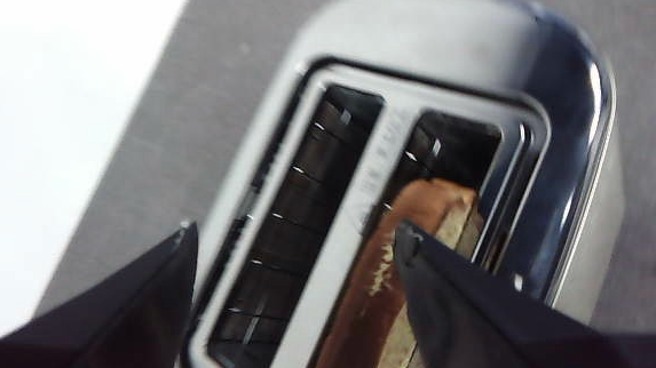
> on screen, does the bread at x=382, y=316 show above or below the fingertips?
below
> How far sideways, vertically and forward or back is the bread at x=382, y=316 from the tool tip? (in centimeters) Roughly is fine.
right: 2 / down: 3 / forward: 2
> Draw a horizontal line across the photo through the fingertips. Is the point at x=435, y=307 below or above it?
below
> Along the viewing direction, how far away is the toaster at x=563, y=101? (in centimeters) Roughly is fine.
20
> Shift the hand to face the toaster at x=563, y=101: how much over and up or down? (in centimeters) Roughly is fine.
right: 10 / up: 1
